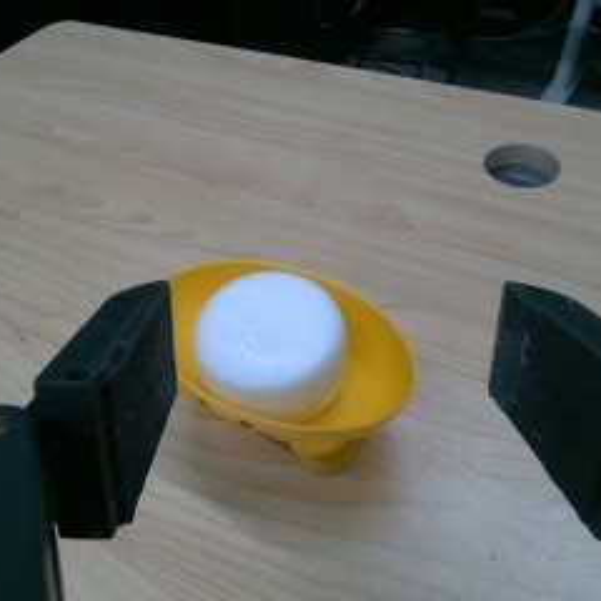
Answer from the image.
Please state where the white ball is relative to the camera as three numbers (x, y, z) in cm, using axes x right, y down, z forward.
(-0.8, 1.2, 22.4)
